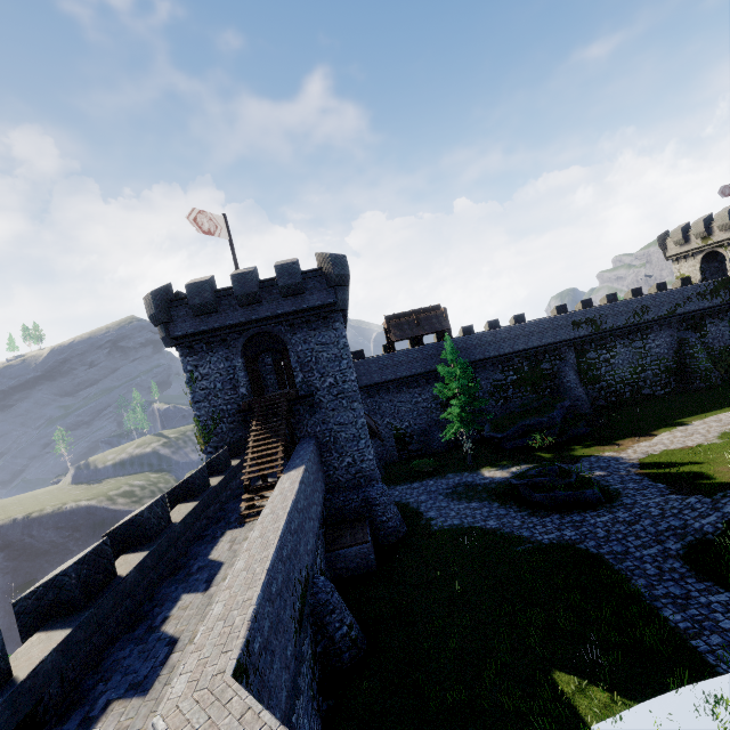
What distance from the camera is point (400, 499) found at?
87.2ft

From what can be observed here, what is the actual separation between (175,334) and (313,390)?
849 centimetres

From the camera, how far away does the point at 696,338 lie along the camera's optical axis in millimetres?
37125

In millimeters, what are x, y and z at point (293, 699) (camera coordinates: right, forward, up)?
(-1505, 7703, -7065)

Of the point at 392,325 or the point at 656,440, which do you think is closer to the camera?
the point at 656,440

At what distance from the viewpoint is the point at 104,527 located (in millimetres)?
76500

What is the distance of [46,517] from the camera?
74.7m

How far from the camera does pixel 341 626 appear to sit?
43.9 feet

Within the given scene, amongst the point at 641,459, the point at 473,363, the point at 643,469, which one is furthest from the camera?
the point at 473,363

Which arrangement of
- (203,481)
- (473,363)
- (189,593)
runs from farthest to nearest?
(473,363)
(203,481)
(189,593)

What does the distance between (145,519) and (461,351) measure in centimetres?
3045

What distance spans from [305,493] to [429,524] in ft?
34.8

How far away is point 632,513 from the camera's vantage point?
1764 cm

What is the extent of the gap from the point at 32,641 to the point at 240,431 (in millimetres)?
14446

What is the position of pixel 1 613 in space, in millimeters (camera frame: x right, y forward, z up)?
(-67992, 68312, -46431)

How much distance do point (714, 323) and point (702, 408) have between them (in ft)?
44.5

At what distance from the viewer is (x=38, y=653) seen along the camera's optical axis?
276 inches

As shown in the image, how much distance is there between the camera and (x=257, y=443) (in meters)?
17.2

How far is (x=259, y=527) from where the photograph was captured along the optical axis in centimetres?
1052

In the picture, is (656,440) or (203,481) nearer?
(203,481)

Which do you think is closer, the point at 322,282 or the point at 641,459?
the point at 322,282

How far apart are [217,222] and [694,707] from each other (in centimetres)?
2693

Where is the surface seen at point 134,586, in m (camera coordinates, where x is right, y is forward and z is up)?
(-6.04, 9.54, -5.80)
